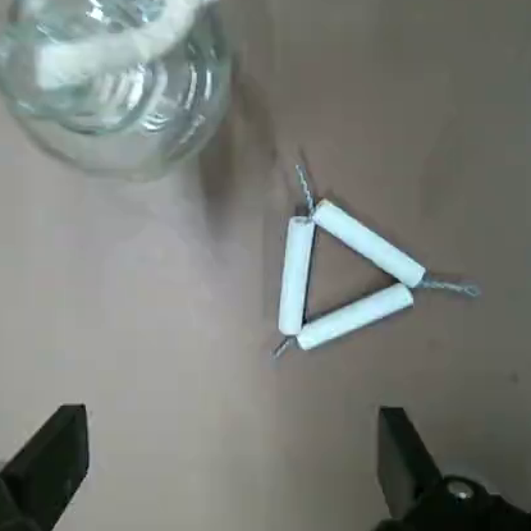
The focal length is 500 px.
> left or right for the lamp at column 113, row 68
left
